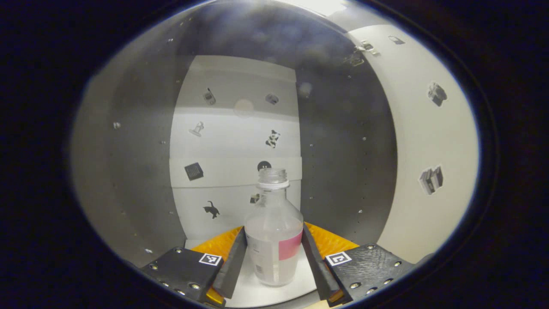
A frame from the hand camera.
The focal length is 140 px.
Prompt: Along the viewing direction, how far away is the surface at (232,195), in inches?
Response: 12.9 in or so.

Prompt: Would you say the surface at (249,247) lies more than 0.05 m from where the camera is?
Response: yes

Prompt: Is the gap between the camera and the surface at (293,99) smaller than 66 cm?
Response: yes

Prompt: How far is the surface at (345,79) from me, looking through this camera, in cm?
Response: Close to 24.1 cm.

